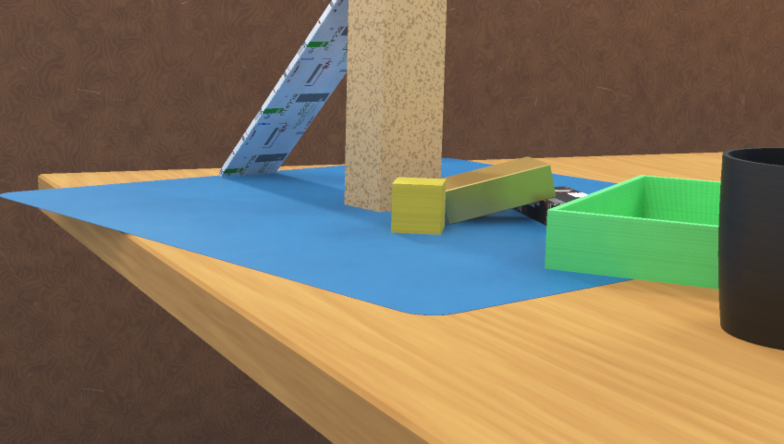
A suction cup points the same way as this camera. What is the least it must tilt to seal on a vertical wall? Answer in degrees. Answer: 10
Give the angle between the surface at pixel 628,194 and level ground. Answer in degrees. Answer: 90
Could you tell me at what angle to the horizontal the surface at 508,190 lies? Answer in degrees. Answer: 90
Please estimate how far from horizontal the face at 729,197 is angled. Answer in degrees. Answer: 89
